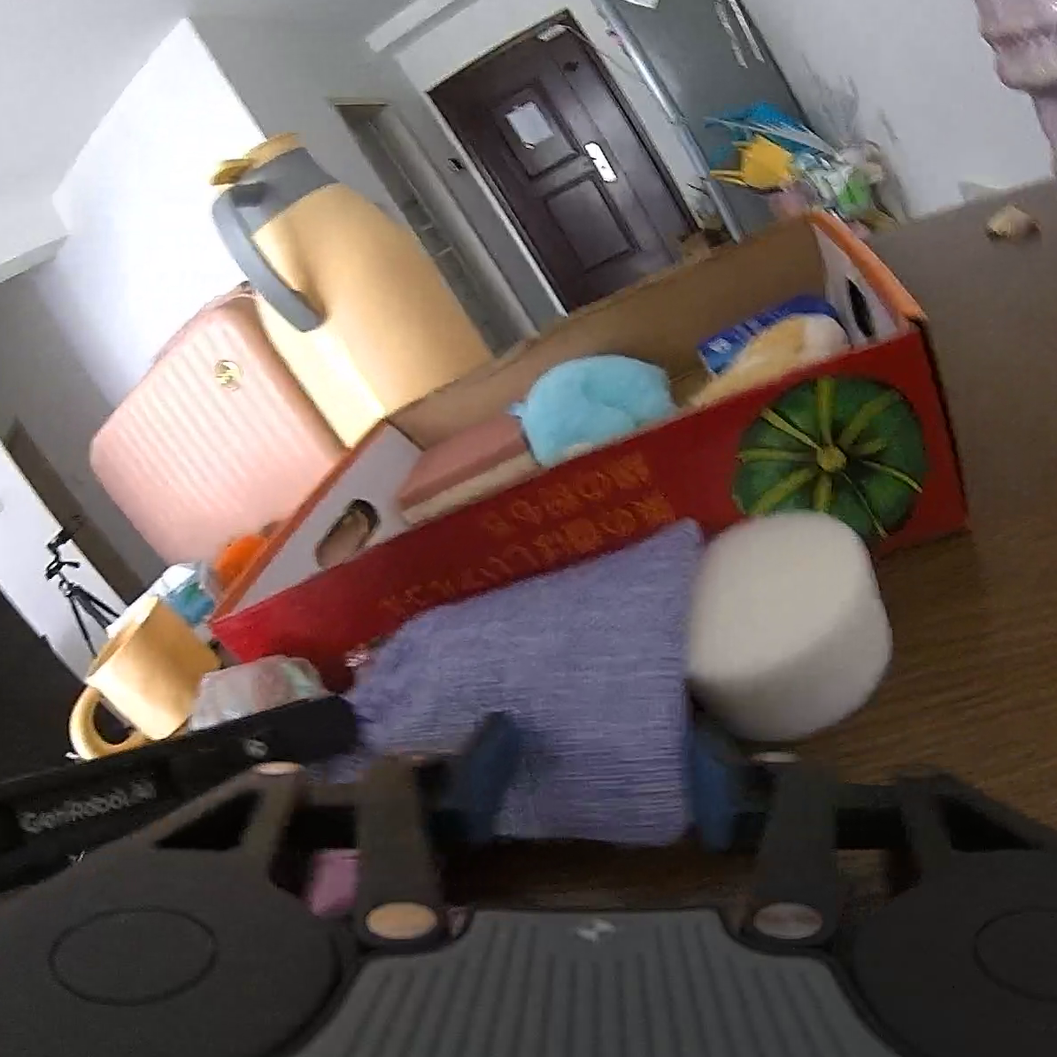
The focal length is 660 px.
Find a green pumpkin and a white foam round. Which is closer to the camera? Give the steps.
Green pumpkin: at (832, 457), depth ≈ 17.5 cm
White foam round: at (783, 634), depth ≈ 15.1 cm
Comparison: 15.1 < 17.5
Closer to the camera: white foam round
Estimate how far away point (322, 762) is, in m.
0.160
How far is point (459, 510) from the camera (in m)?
0.210
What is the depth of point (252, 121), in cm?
204.8
